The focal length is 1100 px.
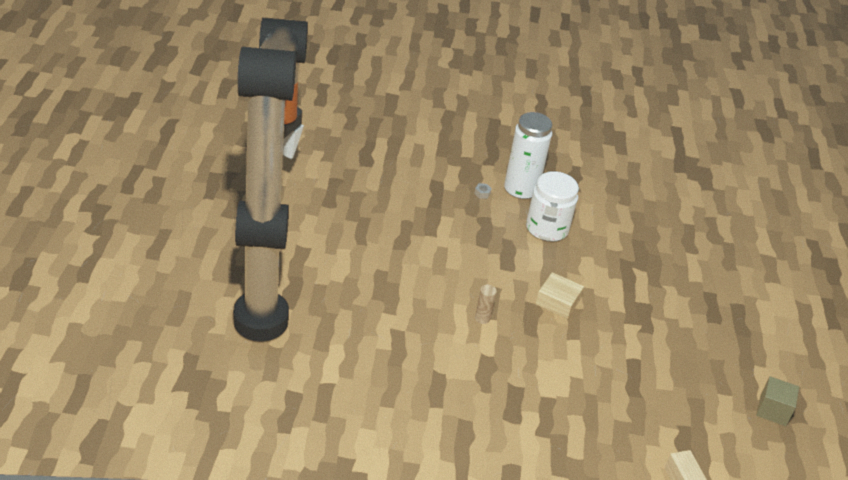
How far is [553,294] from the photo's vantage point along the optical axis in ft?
5.706

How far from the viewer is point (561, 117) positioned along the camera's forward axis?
2.161m

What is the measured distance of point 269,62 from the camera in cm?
137.7

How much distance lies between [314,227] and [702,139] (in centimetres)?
81.8

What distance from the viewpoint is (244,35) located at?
2255 mm

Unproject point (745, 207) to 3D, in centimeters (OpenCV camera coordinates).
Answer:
(59.0, -6.0, 201.1)

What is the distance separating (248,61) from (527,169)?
0.675 meters

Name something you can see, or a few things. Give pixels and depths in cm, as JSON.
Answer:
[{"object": "cylinder", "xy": [485, 304], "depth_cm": 168.8}, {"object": "block", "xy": [559, 295], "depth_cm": 173.9}]

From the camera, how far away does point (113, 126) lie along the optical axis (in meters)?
1.984

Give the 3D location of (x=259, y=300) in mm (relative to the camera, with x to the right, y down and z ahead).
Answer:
(-240, 88, 1600)

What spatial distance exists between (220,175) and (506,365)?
62.4 cm

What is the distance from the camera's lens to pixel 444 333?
5.554 feet

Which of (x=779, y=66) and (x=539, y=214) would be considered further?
(x=779, y=66)

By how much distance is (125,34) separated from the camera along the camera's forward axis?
2.209 meters

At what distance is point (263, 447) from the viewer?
1497 mm

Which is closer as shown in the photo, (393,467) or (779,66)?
(393,467)

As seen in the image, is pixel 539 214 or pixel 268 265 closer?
pixel 268 265

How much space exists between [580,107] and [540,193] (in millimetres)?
428
